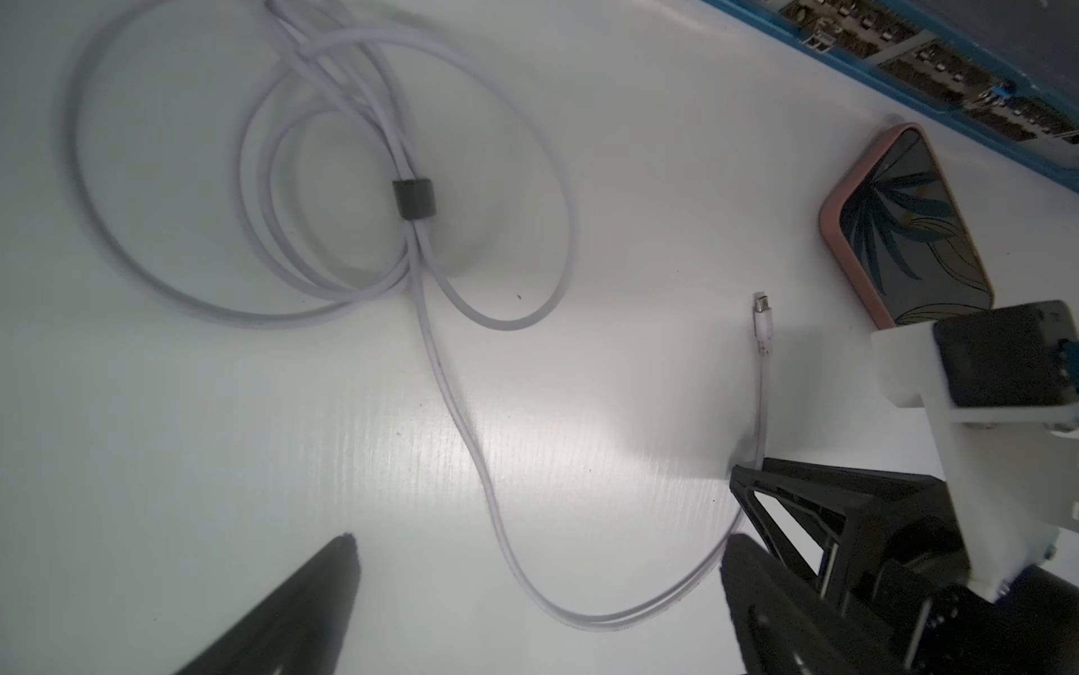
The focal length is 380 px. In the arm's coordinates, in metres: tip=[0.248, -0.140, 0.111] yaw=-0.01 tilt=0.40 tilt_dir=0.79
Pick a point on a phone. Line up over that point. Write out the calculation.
Phone: at (893, 228)
Going straight down, the gripper lands at: (483, 407)
Gap right in the image ≈ 0.239 m
Gap up in the image ≈ 0.082 m
Image right, in the arm's axes = (cos(yaw), sin(yaw)) = (cos(-0.01), sin(-0.01)) = (1.000, -0.010)
Image up, in the arm's axes = (-sin(yaw), cos(yaw)) = (0.010, 1.000)
Move = gap right * image right + gap up * image up = 0.239 * (1.000, -0.010) + 0.082 * (0.010, 1.000) = (0.240, 0.080) m
Goal = tip + move = (0.248, -0.140) + (0.240, 0.080) = (0.488, -0.060) m
Distance to move = sqrt(0.240^2 + 0.080^2) = 0.253 m
Lined up before the move (within 0.02 m)? 0.253 >= 0.02, so no
